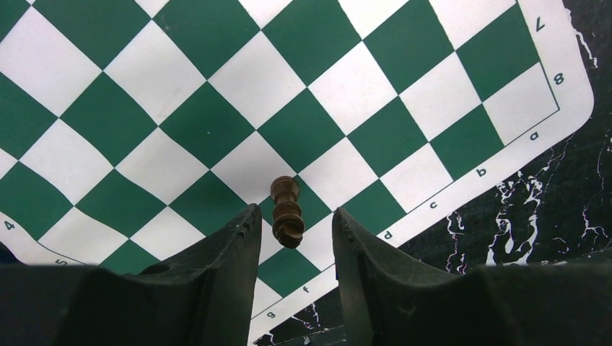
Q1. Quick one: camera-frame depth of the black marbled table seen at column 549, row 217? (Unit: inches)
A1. roughly 9.0 in

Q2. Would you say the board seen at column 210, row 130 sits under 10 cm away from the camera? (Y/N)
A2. N

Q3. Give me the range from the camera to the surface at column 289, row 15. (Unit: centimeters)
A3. roughly 15.1 cm

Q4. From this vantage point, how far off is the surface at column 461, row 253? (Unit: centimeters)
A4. roughly 23.6 cm

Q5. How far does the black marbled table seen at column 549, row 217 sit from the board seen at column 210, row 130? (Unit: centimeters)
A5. roughly 24.8 cm

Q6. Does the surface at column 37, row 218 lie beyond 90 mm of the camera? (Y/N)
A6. Y

